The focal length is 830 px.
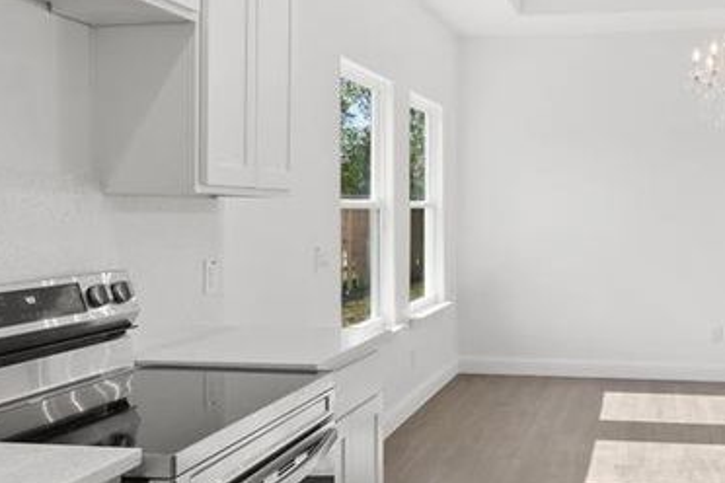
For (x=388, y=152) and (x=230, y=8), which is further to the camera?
(x=388, y=152)

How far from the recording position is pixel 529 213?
21.5 ft

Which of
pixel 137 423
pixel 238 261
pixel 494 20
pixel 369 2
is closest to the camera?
pixel 137 423

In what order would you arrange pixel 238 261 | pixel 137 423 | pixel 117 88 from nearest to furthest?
pixel 137 423
pixel 117 88
pixel 238 261

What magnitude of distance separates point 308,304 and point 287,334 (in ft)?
3.07

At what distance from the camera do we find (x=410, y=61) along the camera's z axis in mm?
5342

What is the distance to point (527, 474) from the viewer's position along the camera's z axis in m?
4.12

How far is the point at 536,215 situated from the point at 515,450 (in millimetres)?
2495

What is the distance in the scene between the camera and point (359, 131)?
191 inches

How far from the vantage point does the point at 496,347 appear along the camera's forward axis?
21.8 feet

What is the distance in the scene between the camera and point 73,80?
2363 millimetres

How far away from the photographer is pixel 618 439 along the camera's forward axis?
466 centimetres

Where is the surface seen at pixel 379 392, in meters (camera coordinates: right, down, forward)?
(0.07, 0.50, 2.80)

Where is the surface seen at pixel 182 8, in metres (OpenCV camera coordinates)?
(-0.44, -0.60, 2.22)

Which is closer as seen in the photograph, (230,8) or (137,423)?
(137,423)

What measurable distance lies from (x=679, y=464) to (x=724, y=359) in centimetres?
228

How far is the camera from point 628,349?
249 inches

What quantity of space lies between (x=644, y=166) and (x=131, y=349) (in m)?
4.85

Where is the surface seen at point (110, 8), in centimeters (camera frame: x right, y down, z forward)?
(-60, -58, 220)

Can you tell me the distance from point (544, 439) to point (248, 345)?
265 centimetres

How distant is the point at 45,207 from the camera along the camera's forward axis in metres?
2.28

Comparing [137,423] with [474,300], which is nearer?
[137,423]

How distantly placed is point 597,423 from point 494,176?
2.36 meters
